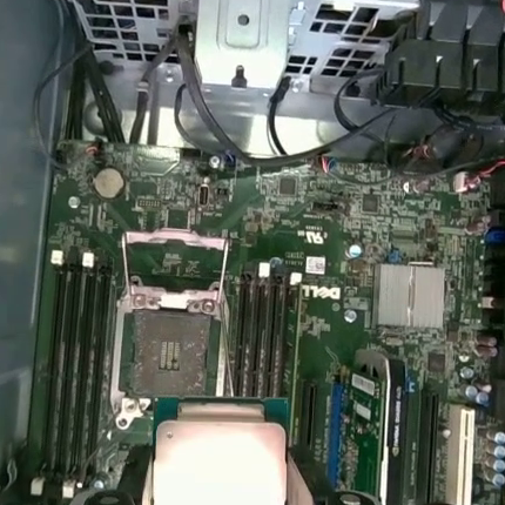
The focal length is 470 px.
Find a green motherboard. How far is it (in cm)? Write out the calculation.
Position in the image: (334, 281)
Endpoints: (40, 312), (474, 346)
Size in pixels = √((474 − 40)² + (346 − 312)²) = 435 px
Physical size ≈ 29.7 cm
Distance = focal length × physical size / size in pixels = 470 × 29.7 / 435 = 32.1 cm
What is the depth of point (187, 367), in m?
0.313
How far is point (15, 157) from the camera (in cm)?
26.1
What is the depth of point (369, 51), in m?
0.297
